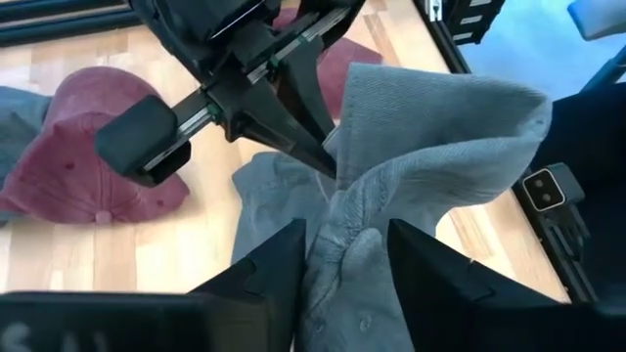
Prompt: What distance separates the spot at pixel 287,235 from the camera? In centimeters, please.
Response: Around 8.9 cm.

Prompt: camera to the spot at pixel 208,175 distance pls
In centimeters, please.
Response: Maybe 40.4 cm.

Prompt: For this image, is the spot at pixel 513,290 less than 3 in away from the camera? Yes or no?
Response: Yes.

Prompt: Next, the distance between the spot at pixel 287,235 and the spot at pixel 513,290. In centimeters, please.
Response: Roughly 5.4 cm.

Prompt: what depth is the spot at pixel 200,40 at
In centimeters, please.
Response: It's roughly 16.7 cm from the lens.

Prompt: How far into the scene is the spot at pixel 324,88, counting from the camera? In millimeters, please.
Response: About 426 mm.

